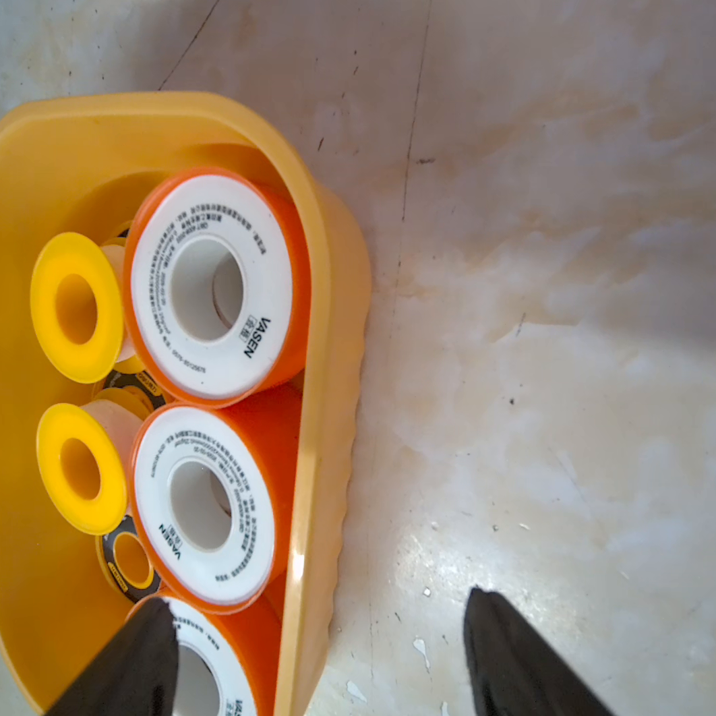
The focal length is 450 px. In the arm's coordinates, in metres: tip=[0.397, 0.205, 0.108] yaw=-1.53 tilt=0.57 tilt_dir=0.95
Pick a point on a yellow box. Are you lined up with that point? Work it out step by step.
Yellow box: at (73, 159)
Spot straight below the gripper: (433, 477)
Offset right in the image ≈ -0.135 m
Offset up in the image ≈ 0.115 m
Image right, in the arm's axes = (cos(yaw), sin(yaw)) = (cos(-1.53), sin(-1.53)) = (0.041, -0.999)
Image up, in the arm's axes = (-sin(yaw), cos(yaw)) = (0.999, 0.041)
Move = offset right × image right + offset up × image up = -0.135 × (0.041, -0.999) + 0.115 × (0.999, 0.041) = (0.109, 0.140) m
Goal = tip + move = (0.397, 0.205) + (0.109, 0.140) = (0.506, 0.345) m
Length of the move = √(0.109² + 0.140²) = 0.177 m
Lined up (within 0.02 m)? 0.177 ≥ 0.02, so no
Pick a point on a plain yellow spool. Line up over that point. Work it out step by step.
Plain yellow spool: at (77, 316)
Spot straight below the gripper: (433, 477)
Offset right in the image ≈ -0.151 m
Offset up in the image ≈ 0.056 m
Image right, in the arm's axes = (cos(yaw), sin(yaw)) = (cos(-1.53), sin(-1.53)) = (0.041, -0.999)
Image up, in the arm's axes = (-sin(yaw), cos(yaw)) = (0.999, 0.041)
Move = offset right × image right + offset up × image up = -0.151 × (0.041, -0.999) + 0.056 × (0.999, 0.041) = (0.050, 0.153) m
Goal = tip + move = (0.397, 0.205) + (0.050, 0.153) = (0.447, 0.358) m
Length of the move = √(0.050² + 0.153²) = 0.161 m
Lined up already (within 0.02 m)? 0.161 ≥ 0.02, so no
